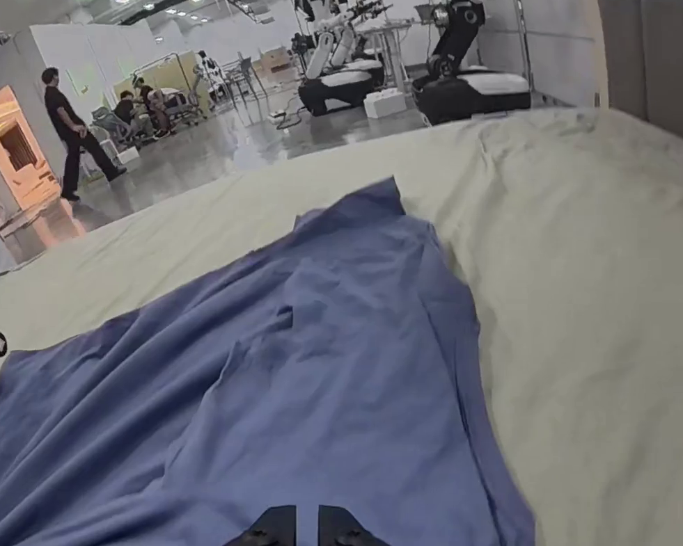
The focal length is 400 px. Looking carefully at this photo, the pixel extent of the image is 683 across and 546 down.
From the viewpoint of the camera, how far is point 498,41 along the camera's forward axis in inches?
125.24

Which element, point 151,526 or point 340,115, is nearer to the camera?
point 151,526

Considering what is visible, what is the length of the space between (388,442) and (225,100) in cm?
747.0

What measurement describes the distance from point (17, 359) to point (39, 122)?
7584 mm

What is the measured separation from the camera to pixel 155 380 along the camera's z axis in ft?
1.120

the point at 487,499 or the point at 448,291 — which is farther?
the point at 448,291

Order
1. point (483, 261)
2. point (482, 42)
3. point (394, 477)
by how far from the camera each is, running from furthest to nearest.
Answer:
point (482, 42), point (483, 261), point (394, 477)

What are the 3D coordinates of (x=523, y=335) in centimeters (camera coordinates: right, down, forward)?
(15.0, 4.6, 30.2)

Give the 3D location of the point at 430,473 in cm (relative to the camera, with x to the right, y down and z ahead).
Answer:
(5.7, 12.0, 21.7)

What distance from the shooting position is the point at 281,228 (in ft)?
1.887

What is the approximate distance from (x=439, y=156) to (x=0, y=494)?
0.802 metres

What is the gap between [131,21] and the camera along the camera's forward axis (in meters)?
6.162

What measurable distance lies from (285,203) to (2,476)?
56.6 cm

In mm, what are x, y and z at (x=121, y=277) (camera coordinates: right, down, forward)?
(-360, -4, 588)

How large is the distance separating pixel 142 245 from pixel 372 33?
3367 mm

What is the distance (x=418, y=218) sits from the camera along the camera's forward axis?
505mm

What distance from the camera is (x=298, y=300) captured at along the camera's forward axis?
37.1cm

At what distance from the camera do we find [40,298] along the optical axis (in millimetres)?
641

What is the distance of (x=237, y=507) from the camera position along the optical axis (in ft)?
0.718

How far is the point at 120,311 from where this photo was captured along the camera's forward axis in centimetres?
48.7

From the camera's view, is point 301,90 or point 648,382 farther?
point 301,90

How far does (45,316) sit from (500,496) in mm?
708

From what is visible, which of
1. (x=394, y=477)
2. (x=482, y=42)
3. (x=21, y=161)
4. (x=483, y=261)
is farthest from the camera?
(x=21, y=161)
